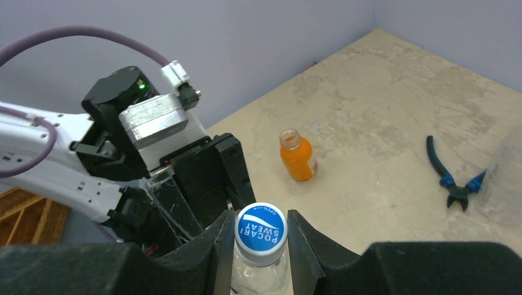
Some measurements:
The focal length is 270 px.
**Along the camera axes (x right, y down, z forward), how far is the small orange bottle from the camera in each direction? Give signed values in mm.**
(65, 18, 505)

